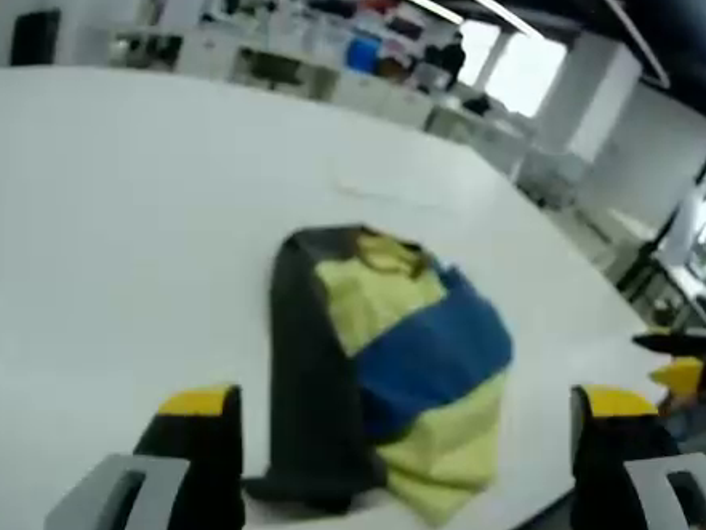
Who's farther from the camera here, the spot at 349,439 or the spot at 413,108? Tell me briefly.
The spot at 413,108, I'd say.
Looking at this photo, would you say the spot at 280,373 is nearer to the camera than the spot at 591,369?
yep
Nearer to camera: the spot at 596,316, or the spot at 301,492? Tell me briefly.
The spot at 301,492, I think.
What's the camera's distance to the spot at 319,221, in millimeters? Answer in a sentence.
It's 516 millimeters away.
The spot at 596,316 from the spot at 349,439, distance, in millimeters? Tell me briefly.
Best guess: 610 millimeters.
